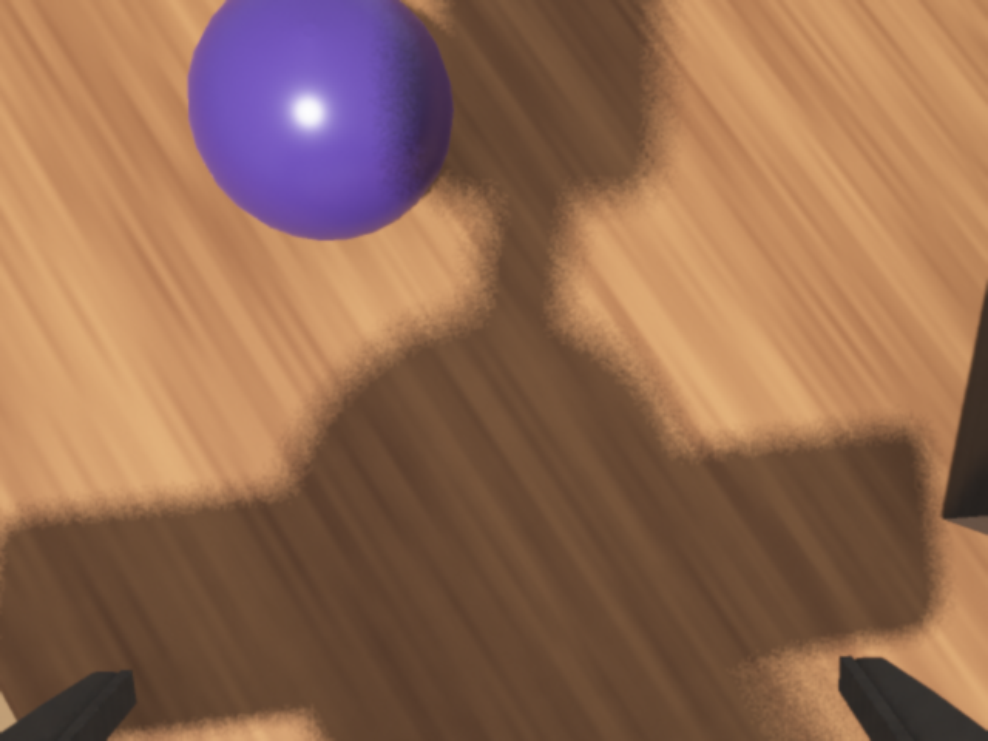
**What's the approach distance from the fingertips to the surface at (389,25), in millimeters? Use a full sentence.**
In the pointing direction, the distance still to close between the jaws and the surface at (389,25) is 12 mm.

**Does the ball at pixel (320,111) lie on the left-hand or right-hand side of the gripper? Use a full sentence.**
Horizontally, the ball at pixel (320,111) is offset from the gripper to the left.

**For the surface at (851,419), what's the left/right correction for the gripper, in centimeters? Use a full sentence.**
Relative to the jaws, the side-to-side position of the surface at (851,419) is 6.4 cm right.

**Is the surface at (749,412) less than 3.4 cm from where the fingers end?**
No

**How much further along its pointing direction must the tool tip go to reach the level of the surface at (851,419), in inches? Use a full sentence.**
Depth-wise, along the approach, the surface at (851,419) lies in front of the fingers by 1.5 in.

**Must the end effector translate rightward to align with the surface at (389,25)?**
No

